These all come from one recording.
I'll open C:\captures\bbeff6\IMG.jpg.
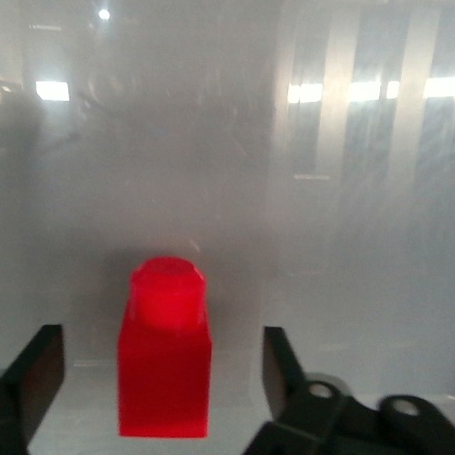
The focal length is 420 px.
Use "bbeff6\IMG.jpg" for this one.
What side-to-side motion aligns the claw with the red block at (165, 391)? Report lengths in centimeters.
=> right 0.3 centimeters
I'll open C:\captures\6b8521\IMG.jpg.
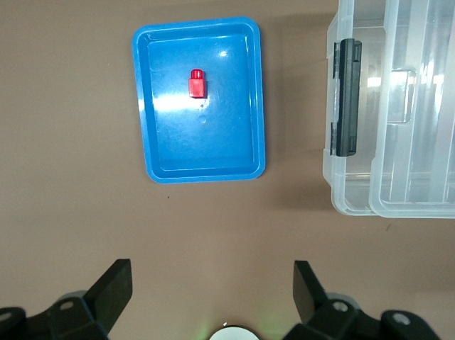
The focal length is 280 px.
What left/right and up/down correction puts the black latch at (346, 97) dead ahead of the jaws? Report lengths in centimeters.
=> right 19.1 centimeters; up 15.6 centimeters
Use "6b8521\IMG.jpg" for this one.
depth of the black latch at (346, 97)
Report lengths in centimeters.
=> 42.3 centimeters
